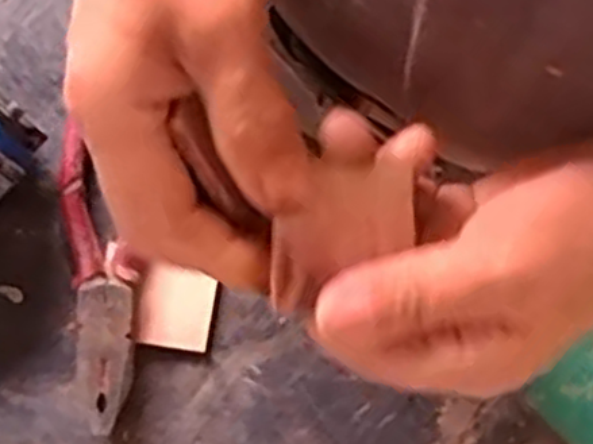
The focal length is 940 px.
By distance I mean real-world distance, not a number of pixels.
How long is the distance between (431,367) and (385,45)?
0.376 feet

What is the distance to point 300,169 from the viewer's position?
0.30m

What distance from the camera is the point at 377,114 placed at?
0.40 metres

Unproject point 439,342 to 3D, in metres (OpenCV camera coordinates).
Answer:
(0.047, 0.039, 0.309)

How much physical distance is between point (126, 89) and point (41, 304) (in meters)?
0.25

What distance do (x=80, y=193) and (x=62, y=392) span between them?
10.4 cm

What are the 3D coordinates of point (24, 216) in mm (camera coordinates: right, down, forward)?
(-147, -3, 509)

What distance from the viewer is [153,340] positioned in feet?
1.62

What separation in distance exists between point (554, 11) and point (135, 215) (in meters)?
0.14

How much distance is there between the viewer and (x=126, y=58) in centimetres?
28.0

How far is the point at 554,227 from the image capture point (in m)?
0.29

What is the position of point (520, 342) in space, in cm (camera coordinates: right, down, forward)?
(7.2, 3.9, 30.2)

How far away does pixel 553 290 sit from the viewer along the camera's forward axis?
0.953ft

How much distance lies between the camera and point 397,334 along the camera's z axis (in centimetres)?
30.6

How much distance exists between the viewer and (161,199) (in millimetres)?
293

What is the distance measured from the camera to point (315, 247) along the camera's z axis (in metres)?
0.31
